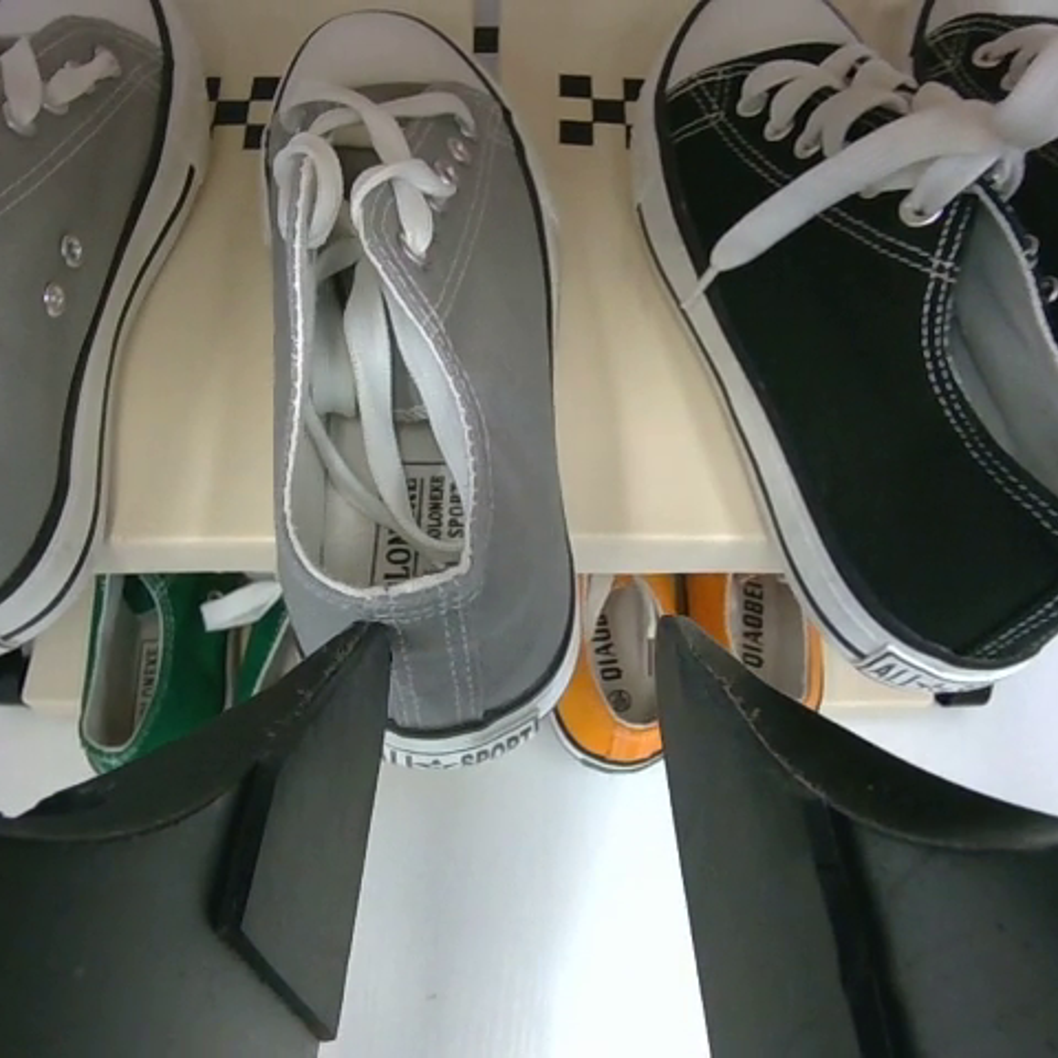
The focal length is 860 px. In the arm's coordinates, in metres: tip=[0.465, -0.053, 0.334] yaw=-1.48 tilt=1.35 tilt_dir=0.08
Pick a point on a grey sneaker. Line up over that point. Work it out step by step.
Grey sneaker: at (40, 175)
Spot straight below the gripper: (514, 717)
Gap right in the picture ≈ -0.127 m
Gap up in the picture ≈ 0.136 m
Picture right, in the arm's axes = (cos(yaw), sin(yaw)) = (cos(-1.48), sin(-1.48)) = (0.091, -0.996)
Picture up, in the arm's axes = (-sin(yaw), cos(yaw)) = (0.996, 0.091)
Move = gap right × picture right + gap up × picture up = -0.127 × (0.091, -0.996) + 0.136 × (0.996, 0.091) = (0.124, 0.139) m
Target = tip + move = (0.465, -0.053) + (0.124, 0.139) = (0.589, 0.086) m
Distance to move = √(0.124² + 0.139²) = 0.186 m
Already lined up (within 0.02 m)? 0.186 ≥ 0.02, so no
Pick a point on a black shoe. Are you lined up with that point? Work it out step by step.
Black shoe: at (955, 505)
Spot straight below the gripper: (514, 717)
Gap right in the picture ≈ 0.095 m
Gap up in the picture ≈ 0.039 m
Picture right, in the arm's axes = (cos(yaw), sin(yaw)) = (cos(-1.48), sin(-1.48)) = (0.091, -0.996)
Picture up, in the arm's axes = (-sin(yaw), cos(yaw)) = (0.996, 0.091)
Move = gap right × picture right + gap up × picture up = 0.095 × (0.091, -0.996) + 0.039 × (0.996, 0.091) = (0.047, -0.091) m
Target = tip + move = (0.465, -0.053) + (0.047, -0.091) = (0.512, -0.144) m
Distance to move = √(0.047² + (-0.091)²) = 0.102 m
Lined up (within 0.02 m)? 0.102 ≥ 0.02, so no
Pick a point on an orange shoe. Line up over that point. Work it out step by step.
Orange shoe: at (607, 715)
Spot straight below the gripper: (514, 717)
Gap right in the picture ≈ 0.040 m
Gap up in the picture ≈ 0.047 m
Picture right, in the arm's axes = (cos(yaw), sin(yaw)) = (cos(-1.48), sin(-1.48)) = (0.091, -0.996)
Picture up, in the arm's axes = (-sin(yaw), cos(yaw)) = (0.996, 0.091)
Move = gap right × picture right + gap up × picture up = 0.040 × (0.091, -0.996) + 0.047 × (0.996, 0.091) = (0.050, -0.036) m
Target = tip + move = (0.465, -0.053) + (0.050, -0.036) = (0.515, -0.089) m
Distance to move = √(0.050² + (-0.036)²) = 0.062 m
Already lined up (within 0.02 m)? 0.062 ≥ 0.02, so no
